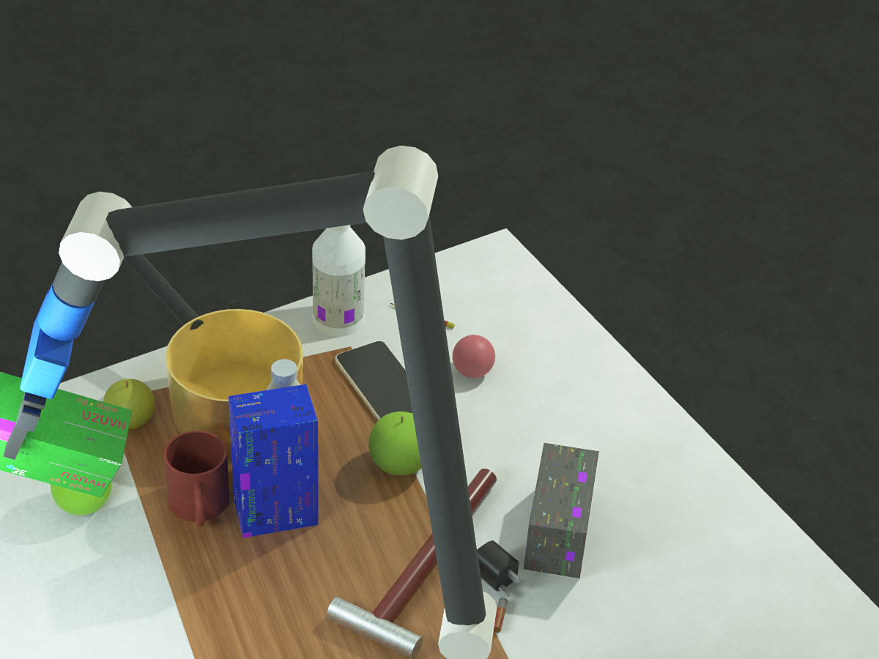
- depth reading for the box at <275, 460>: 2.0 metres
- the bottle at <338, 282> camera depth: 2.3 metres
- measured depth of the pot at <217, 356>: 2.2 metres
